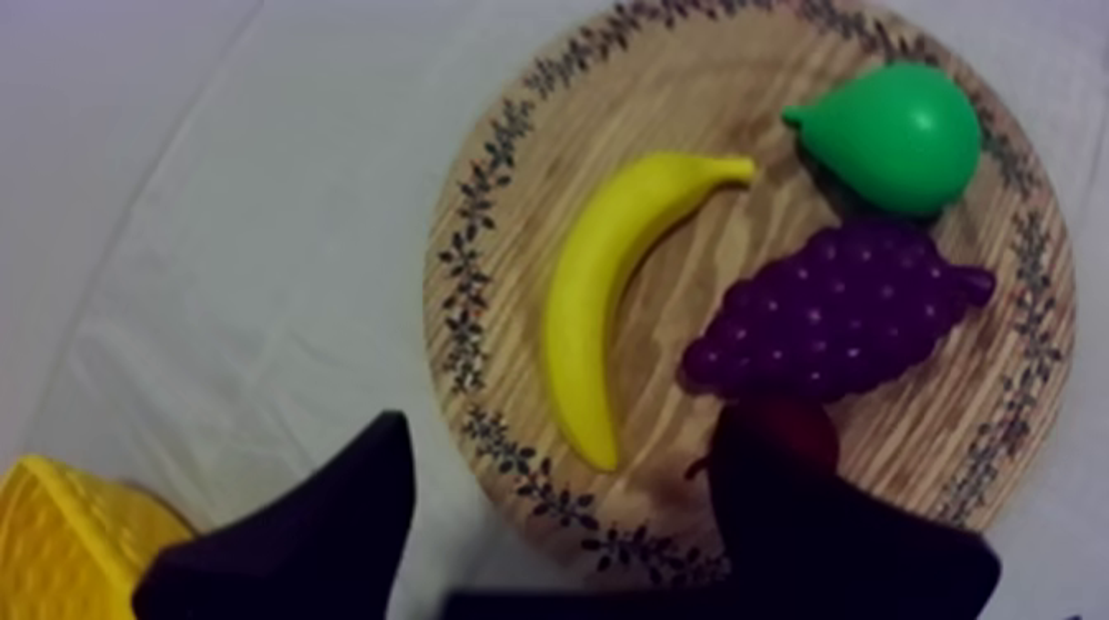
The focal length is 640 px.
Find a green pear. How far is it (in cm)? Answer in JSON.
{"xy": [900, 131], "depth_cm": 23.0}
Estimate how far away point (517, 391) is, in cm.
30.3
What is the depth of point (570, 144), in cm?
32.7
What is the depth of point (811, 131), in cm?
27.9
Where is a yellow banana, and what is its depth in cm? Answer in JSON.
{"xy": [594, 314], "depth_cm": 28.0}
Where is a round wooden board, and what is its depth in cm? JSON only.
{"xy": [469, 215], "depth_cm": 32.8}
